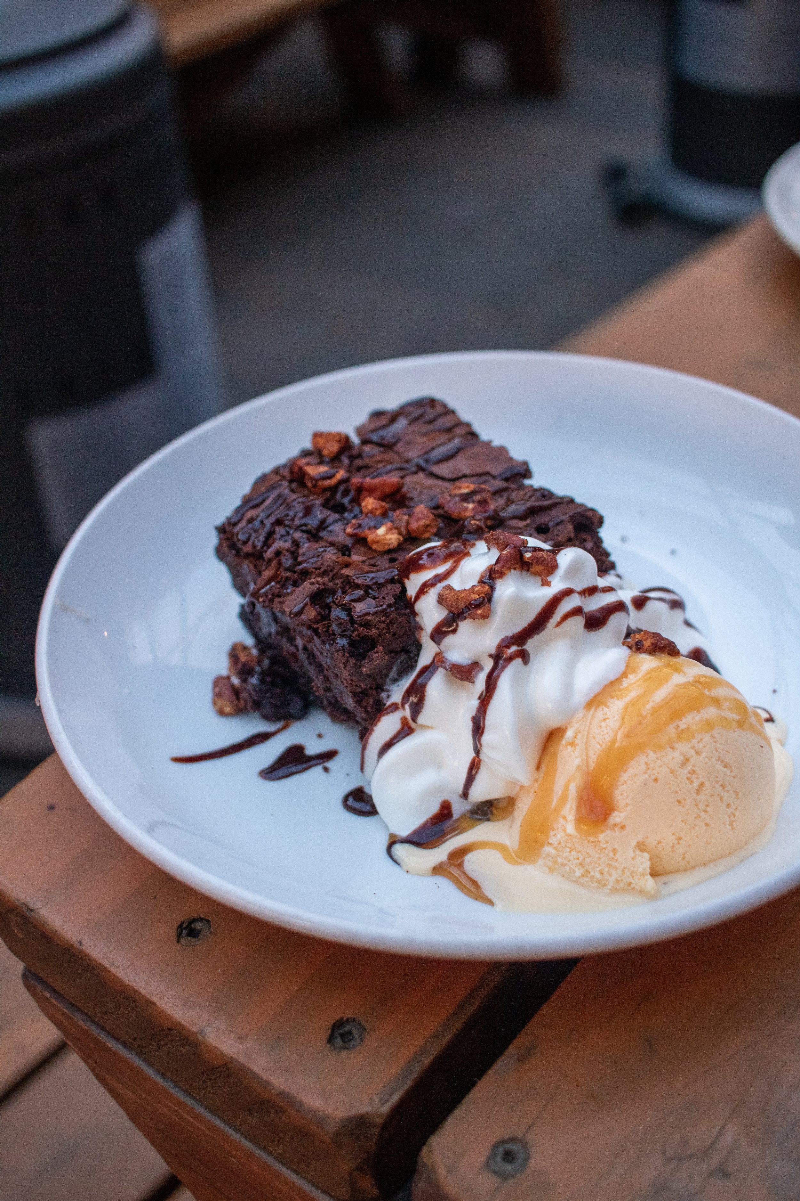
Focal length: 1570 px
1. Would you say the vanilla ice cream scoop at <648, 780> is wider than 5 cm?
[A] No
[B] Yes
[B]
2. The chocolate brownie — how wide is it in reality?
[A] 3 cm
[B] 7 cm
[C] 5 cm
[B]
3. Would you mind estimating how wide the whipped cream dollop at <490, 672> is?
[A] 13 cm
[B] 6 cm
[B]
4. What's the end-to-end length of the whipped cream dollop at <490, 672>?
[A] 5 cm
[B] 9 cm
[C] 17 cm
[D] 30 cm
[B]
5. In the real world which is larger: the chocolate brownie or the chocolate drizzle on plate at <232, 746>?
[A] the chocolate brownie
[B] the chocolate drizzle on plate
[A]
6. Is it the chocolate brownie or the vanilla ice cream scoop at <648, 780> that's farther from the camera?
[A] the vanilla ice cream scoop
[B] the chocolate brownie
[B]
